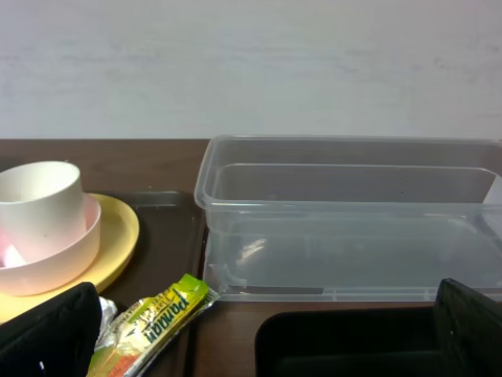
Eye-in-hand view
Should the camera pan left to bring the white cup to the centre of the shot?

yes

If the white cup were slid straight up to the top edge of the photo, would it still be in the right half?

no

